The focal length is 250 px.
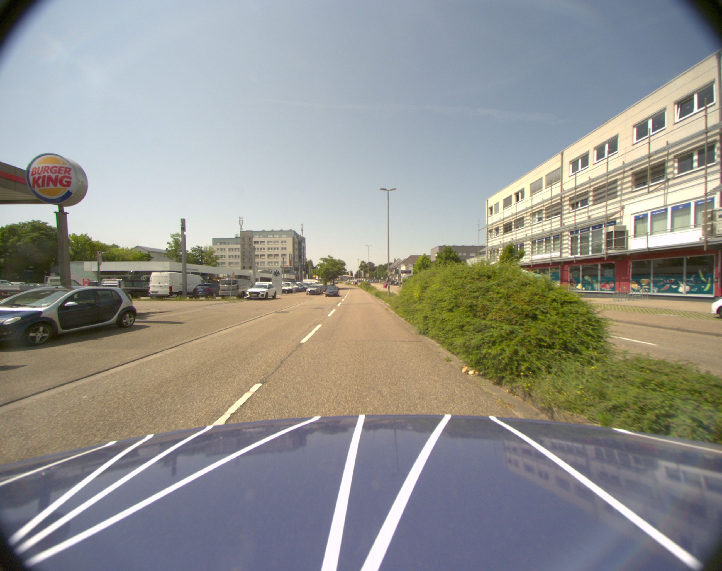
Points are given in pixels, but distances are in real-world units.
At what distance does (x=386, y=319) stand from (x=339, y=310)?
209 inches

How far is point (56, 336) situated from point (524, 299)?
11378mm

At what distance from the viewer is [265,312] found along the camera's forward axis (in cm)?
1551

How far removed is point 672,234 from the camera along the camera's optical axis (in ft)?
53.3

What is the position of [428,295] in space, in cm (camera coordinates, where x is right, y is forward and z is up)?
(186, 715, -19)

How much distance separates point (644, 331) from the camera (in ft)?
29.8

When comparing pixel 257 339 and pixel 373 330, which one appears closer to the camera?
pixel 257 339

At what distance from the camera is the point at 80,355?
247 inches

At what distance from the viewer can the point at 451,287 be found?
580cm

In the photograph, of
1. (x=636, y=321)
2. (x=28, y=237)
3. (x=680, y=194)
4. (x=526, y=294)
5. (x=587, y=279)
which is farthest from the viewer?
(x=28, y=237)

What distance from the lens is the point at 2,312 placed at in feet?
21.2

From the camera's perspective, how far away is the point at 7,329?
596 centimetres

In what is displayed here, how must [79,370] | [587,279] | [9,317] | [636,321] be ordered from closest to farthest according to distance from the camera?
[79,370] → [9,317] → [636,321] → [587,279]

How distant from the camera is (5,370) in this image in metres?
5.23

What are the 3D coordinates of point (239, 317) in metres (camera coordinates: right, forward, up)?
(-6.36, 13.08, -1.52)

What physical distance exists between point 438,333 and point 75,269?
48.4 metres

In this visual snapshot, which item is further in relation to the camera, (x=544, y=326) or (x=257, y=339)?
(x=257, y=339)

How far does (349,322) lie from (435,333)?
17.8ft

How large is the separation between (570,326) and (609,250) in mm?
22010

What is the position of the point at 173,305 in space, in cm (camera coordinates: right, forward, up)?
(-1396, 1870, -125)

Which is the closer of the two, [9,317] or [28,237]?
[9,317]

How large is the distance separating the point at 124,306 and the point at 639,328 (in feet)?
62.6

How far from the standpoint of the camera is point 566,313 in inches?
151
